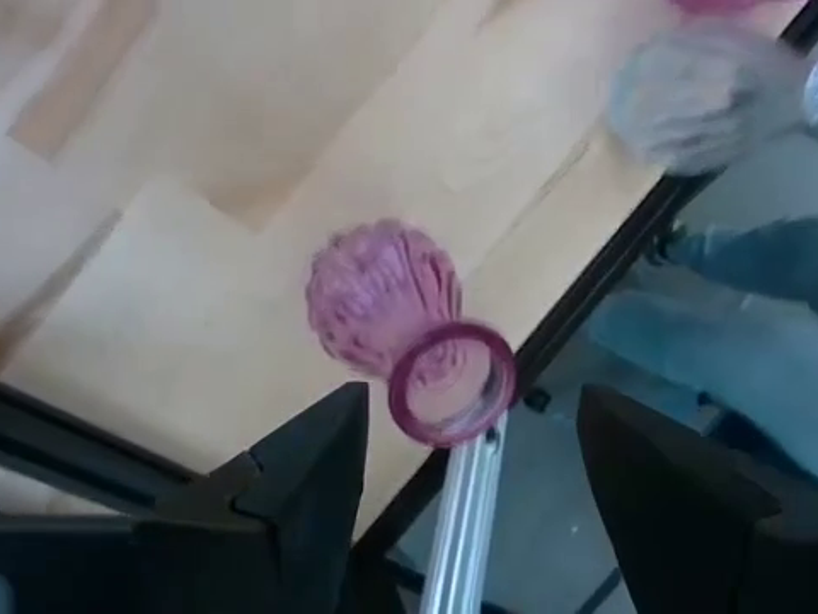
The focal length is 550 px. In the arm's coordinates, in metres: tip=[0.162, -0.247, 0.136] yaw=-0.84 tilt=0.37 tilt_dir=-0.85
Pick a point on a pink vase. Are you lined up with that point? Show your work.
Pink vase: at (384, 287)
Going straight down, the gripper lands at: (413, 333)
Gap right in the picture ≈ 0.006 m, after correcting for the viewing angle (in raw pixels, the point is left of the landing spot)
Gap up in the picture ≈ -0.001 m
Picture right, in the arm's axes = (cos(yaw), sin(yaw)) = (cos(-0.84), sin(-0.84)) = (0.667, -0.745)
Picture up, in the arm's axes = (-sin(yaw), cos(yaw)) = (0.745, 0.667)
Move = gap right × picture right + gap up × picture up = 0.006 × (0.667, -0.745) + (-0.001) × (0.745, 0.667) = (0.003, -0.005) m
Goal = tip + move = (0.162, -0.247) + (0.003, -0.005) = (0.165, -0.252) m
Distance to move = √(0.003² + (-0.005)²) = 0.006 m
Lined up (within 0.02 m)? 0.006 < 0.02, so yes
